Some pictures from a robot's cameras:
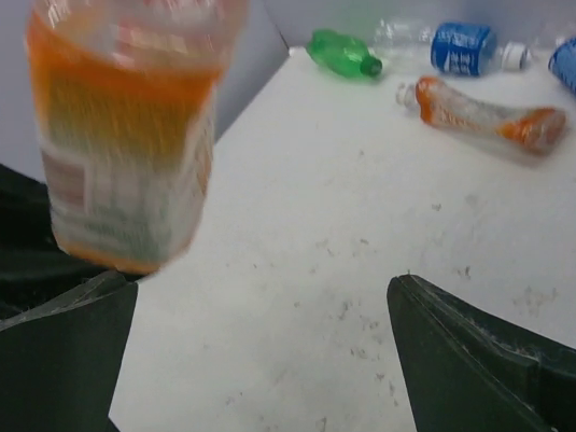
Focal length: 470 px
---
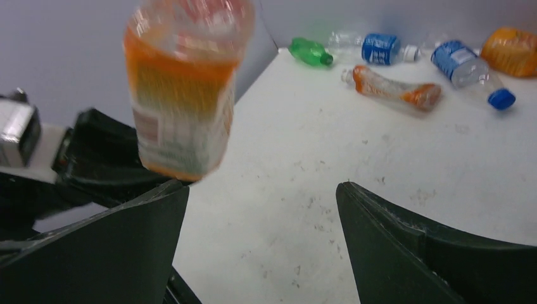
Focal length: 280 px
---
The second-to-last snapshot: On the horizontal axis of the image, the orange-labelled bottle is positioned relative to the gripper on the left.
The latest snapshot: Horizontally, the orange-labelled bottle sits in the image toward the left.
